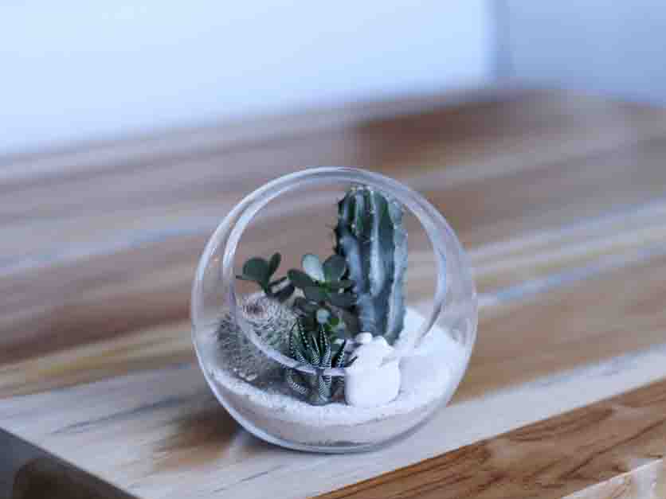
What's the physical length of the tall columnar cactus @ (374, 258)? 81 millimeters.
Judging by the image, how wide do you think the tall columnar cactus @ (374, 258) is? 32 millimeters.
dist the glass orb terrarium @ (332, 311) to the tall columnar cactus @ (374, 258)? 36 millimeters.
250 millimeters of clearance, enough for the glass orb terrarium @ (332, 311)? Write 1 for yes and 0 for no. 1
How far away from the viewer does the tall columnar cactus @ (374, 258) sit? 933 millimeters.
